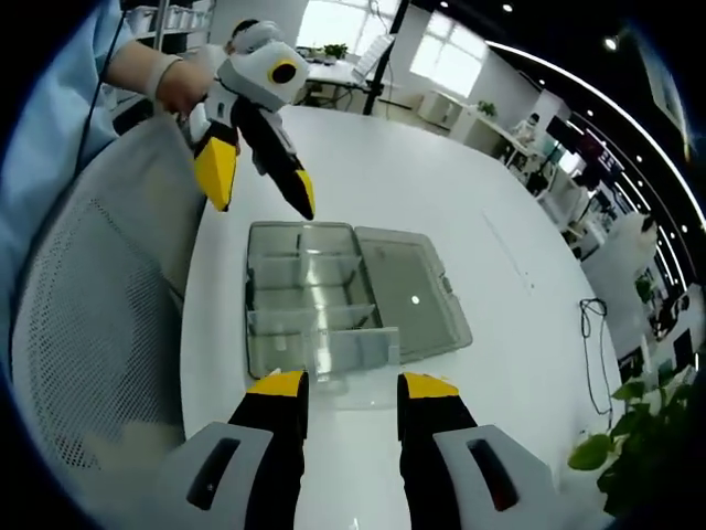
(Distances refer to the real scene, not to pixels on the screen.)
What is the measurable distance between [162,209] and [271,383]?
0.908ft

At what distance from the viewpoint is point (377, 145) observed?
548mm

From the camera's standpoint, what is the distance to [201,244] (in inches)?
9.81

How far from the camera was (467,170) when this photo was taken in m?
0.656

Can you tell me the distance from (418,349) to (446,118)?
502.2 cm

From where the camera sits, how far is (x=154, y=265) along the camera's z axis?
0.204m

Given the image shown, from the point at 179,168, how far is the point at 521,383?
0.588m

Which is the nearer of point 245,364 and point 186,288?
point 245,364

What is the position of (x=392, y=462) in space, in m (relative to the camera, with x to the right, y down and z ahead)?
(0.037, 0.188, 0.168)

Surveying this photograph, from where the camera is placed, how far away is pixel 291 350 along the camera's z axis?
0.212m

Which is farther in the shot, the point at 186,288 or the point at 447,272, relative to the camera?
the point at 447,272

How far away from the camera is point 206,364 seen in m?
0.178

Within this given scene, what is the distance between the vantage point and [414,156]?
22.57 inches

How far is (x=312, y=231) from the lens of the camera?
0.259 meters

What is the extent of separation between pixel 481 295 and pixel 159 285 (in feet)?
1.484

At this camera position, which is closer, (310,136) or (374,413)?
(374,413)

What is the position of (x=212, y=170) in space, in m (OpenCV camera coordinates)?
(-0.083, -0.058, 0.110)

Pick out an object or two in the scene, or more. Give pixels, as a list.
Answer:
- loose divider [355,358]
